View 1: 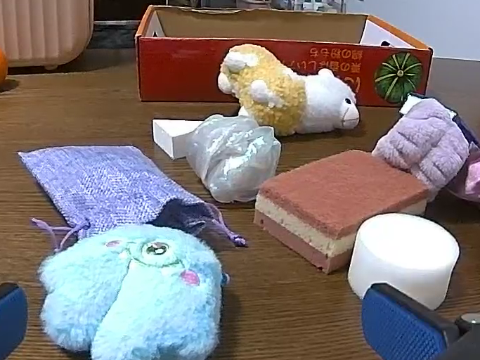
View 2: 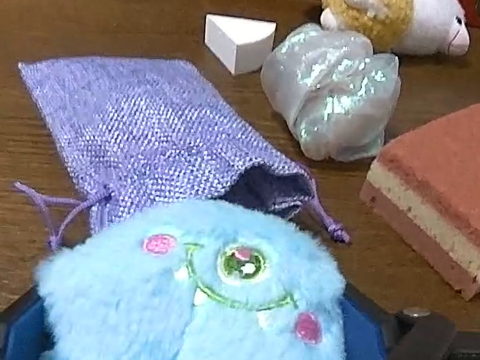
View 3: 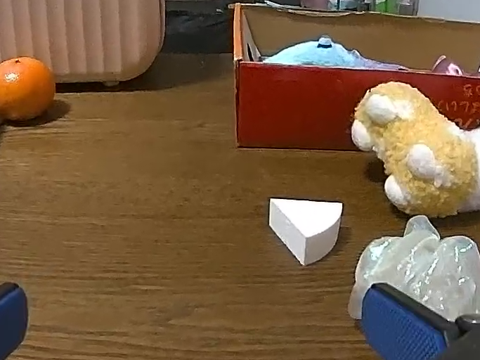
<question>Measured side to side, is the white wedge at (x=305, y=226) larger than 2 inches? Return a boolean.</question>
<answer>false</answer>
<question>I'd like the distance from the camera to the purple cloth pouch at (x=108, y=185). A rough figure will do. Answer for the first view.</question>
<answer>12 inches</answer>
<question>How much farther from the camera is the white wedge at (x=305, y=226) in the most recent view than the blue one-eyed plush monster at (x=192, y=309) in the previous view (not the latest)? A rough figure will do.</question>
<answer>7 inches</answer>
